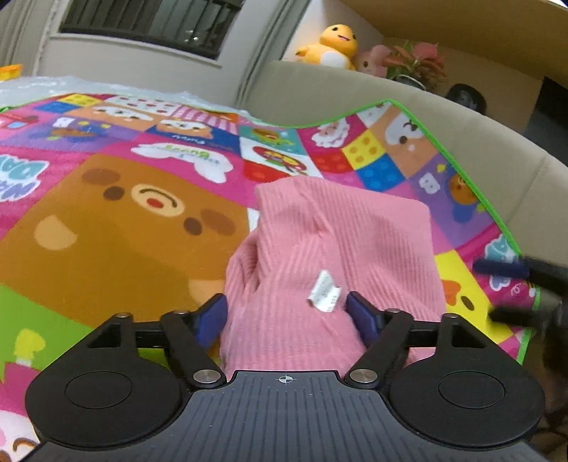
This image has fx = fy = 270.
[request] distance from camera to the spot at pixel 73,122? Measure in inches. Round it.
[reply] 13 inches
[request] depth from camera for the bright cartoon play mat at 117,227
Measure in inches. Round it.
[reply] 7 inches
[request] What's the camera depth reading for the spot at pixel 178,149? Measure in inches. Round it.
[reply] 15 inches
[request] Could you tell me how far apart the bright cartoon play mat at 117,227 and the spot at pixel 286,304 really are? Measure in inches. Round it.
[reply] 5 inches
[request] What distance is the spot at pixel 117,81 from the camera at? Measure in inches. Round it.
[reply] 55 inches
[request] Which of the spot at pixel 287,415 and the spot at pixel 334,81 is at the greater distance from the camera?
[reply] the spot at pixel 334,81
